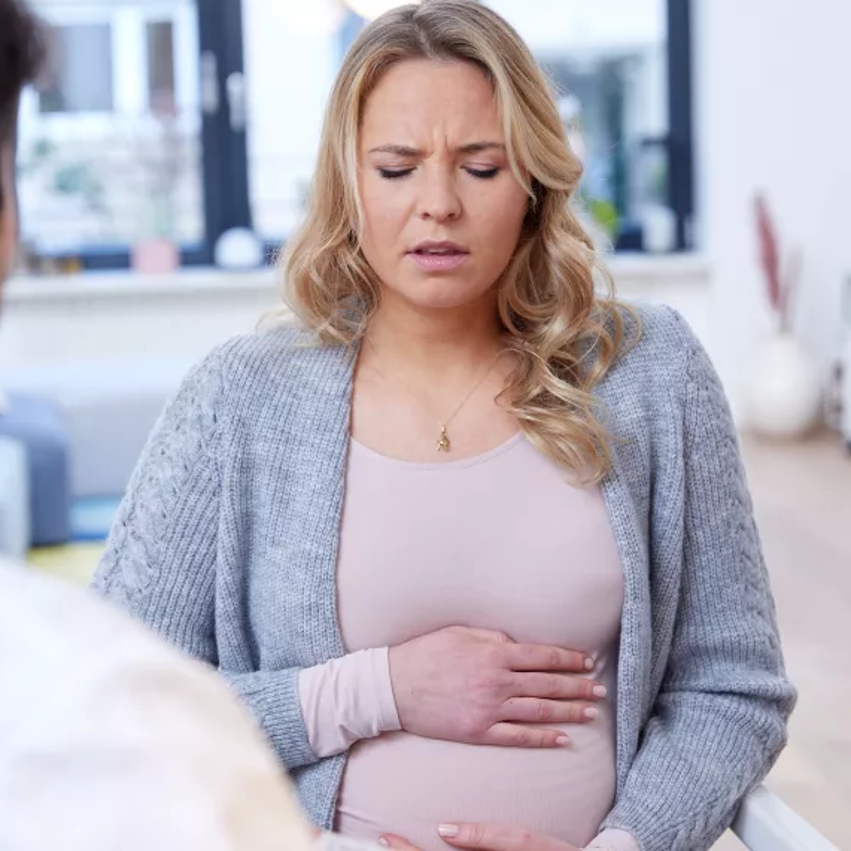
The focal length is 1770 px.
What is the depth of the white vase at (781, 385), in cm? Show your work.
Edges: (781, 332), (781, 439)
True span ~ 39.5 cm
Apparent span = 439 - 332 = 107 px
Distance from the camera = focal length * true span / apparent span = 1770 * 39.5 / 107 = 653.4 cm
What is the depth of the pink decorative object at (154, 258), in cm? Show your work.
Edges: (130, 256), (178, 256)
True span ~ 18.2 cm
Apparent span = 178 - 130 = 48 px
Distance from the camera = focal length * true span / apparent span = 1770 * 18.2 / 48 = 671.1 cm
